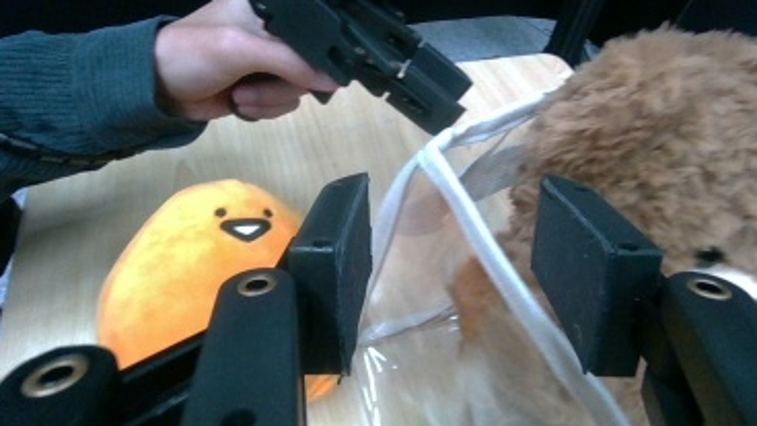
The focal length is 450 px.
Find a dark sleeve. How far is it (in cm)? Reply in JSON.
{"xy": [68, 114], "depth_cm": 24.6}
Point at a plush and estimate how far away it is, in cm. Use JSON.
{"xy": [219, 231], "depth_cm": 24.6}
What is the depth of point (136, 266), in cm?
23.3
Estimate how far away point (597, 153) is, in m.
0.149
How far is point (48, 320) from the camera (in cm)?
30.9
